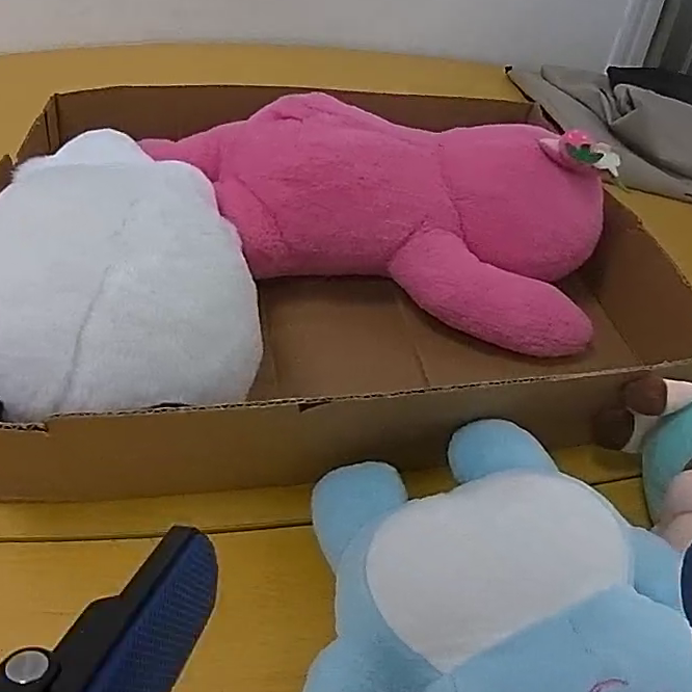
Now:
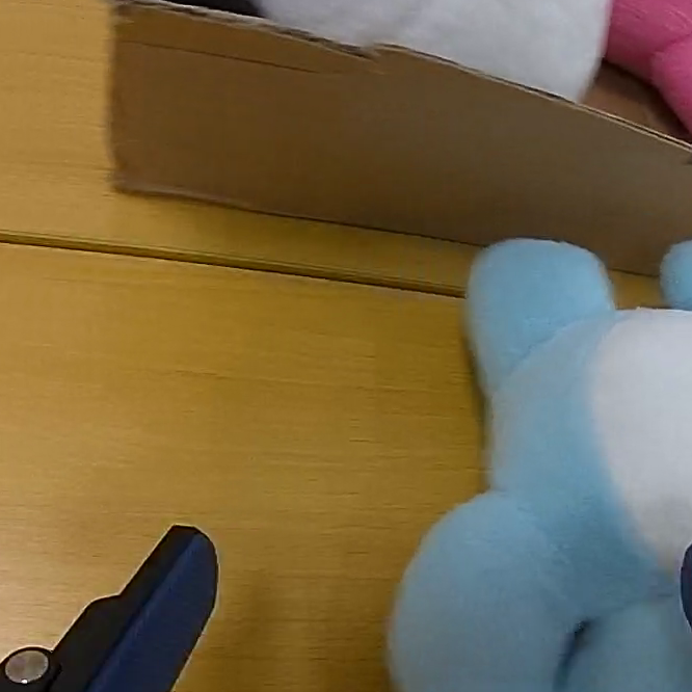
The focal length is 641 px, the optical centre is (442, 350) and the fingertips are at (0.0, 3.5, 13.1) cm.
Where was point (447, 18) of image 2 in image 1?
[89, 378]
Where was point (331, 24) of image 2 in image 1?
[33, 401]
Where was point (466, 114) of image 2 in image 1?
[130, 432]
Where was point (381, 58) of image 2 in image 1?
[56, 422]
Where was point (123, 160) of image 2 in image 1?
out of view
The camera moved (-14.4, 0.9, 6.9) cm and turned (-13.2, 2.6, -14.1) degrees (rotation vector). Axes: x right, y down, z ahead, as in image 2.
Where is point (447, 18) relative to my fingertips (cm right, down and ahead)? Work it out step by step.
In image 1: (89, 378)
Lens distortion: too large to triangulate
Depth by eye ≈ 14.7 cm
Right of the camera ≈ 0.1 cm
Down from the camera ≈ -8.4 cm
From the fingertips = (right, down, depth) − fingertips = (0.1, -8.4, 14.7) − (0.0, 3.5, 13.1) = (0.1, -11.9, 1.6) cm
Would the fingertips close on that exact spot? no
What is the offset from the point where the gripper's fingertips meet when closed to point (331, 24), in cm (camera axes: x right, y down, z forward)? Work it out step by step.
In image 1: (33, 401)
Lens distortion: too large to triangulate
Depth by eye ≈ 14.1 cm
Right of the camera ≈ -2.7 cm
Down from the camera ≈ -8.0 cm
From the fingertips = (right, down, depth) − fingertips = (-2.7, -8.0, 14.1) − (0.0, 3.5, 13.1) = (-2.7, -11.5, 1.0) cm
Would the fingertips close on that exact spot? no
